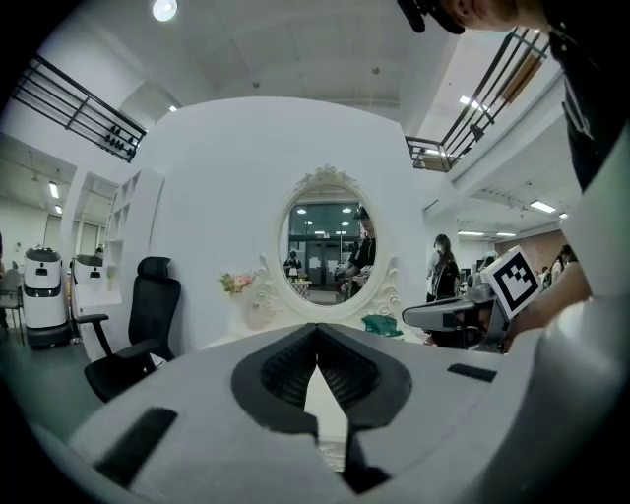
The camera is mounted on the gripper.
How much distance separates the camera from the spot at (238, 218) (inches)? 29.3 inches
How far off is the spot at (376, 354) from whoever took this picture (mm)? 60 millimeters
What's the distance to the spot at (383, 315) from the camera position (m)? 0.542 meters
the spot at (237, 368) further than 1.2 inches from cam Yes
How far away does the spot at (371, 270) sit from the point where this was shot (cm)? 65.0 centimeters
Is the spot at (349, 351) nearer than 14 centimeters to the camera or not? Yes
